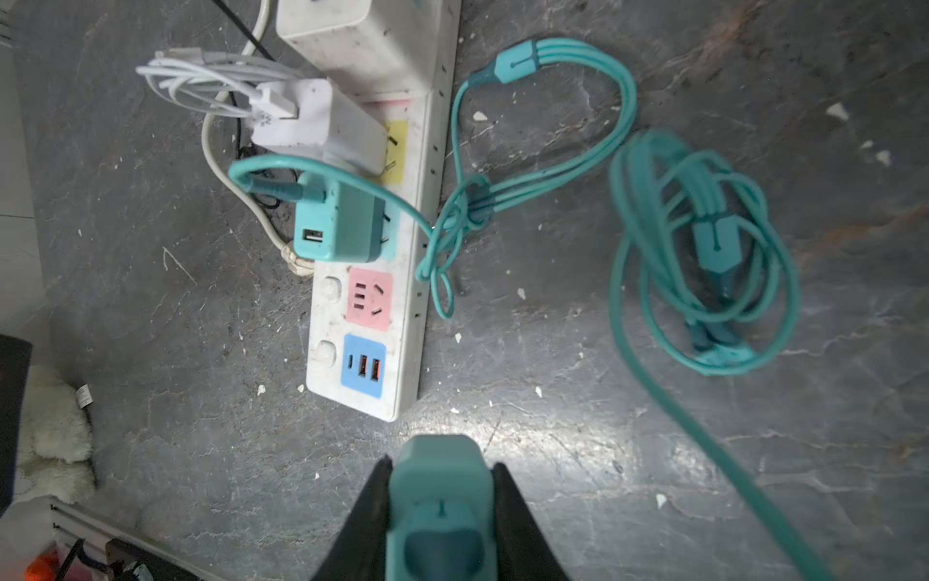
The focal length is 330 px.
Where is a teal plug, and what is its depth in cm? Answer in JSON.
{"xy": [440, 489], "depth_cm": 7.4}
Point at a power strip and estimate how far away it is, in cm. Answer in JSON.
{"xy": [369, 299], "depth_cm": 20.7}
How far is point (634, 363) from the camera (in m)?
0.17
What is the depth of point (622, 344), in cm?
17.7
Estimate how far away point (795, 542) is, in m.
0.15
